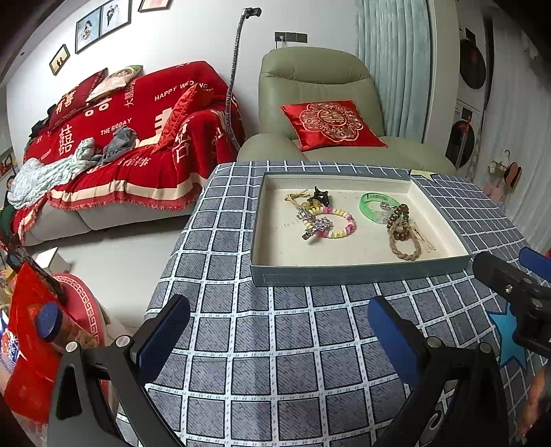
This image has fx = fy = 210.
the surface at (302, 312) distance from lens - 20.0 centimetres.
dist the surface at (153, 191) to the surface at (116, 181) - 23.0 centimetres.
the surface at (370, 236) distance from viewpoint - 27.4 centimetres.
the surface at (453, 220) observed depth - 30.7 centimetres.
